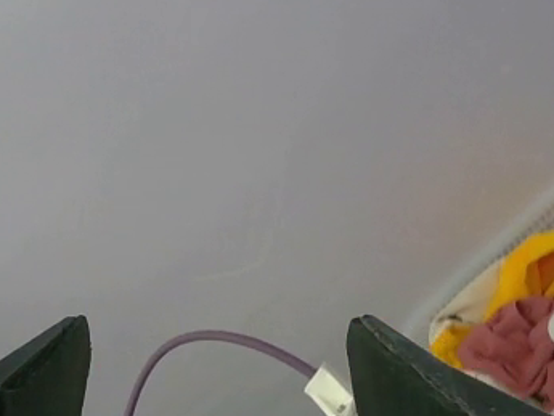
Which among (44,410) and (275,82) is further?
(275,82)

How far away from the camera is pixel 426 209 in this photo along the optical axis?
80.0cm

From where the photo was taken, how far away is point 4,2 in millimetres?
608

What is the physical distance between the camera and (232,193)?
2.384 ft

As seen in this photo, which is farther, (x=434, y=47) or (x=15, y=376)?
(x=434, y=47)

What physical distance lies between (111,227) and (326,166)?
0.259 metres

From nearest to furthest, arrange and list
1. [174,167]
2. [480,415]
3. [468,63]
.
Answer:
[480,415]
[174,167]
[468,63]

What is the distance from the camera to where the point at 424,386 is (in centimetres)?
9.7

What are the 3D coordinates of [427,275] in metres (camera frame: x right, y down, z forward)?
(0.194, 0.088, 0.828)

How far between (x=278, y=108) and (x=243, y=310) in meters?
0.250

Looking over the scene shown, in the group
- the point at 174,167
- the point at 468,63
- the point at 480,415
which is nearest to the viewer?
the point at 480,415

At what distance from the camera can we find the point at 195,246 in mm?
733

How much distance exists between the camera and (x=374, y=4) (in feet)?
2.325

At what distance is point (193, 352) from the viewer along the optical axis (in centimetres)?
77.1

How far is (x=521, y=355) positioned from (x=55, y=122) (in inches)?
21.29

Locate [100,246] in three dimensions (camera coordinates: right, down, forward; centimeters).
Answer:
(-20.2, 4.4, 70.3)

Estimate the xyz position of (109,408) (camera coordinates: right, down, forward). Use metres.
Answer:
(-0.211, 0.254, 0.766)

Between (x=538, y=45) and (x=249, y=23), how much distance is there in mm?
349

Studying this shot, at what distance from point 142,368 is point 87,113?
1.043ft

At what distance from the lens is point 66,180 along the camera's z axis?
26.46 inches

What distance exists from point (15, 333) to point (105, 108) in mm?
284

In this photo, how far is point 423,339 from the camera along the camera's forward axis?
796 mm

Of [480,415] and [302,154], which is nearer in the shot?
[480,415]
